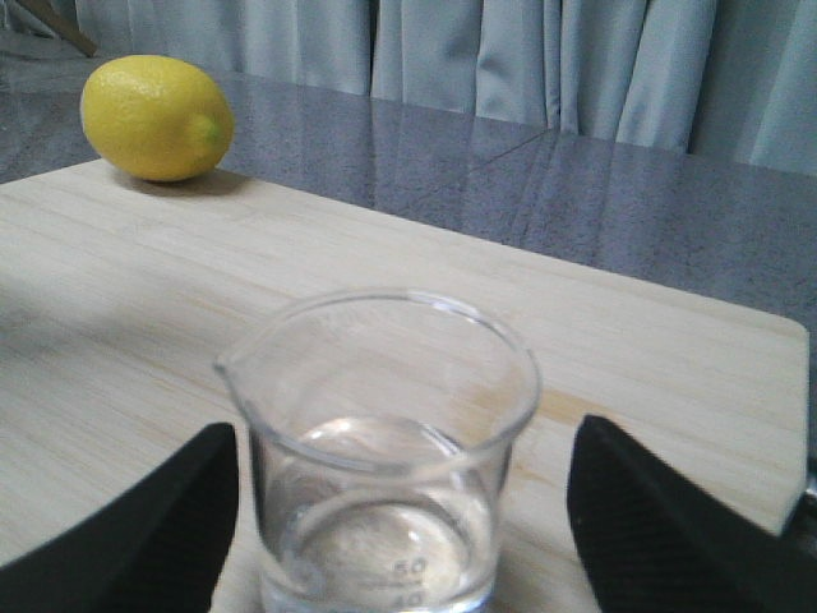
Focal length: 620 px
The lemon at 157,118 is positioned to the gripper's left.
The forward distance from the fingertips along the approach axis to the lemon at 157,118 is 22 centimeters.
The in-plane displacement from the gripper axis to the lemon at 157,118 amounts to 12 centimeters left and 4 centimeters up.
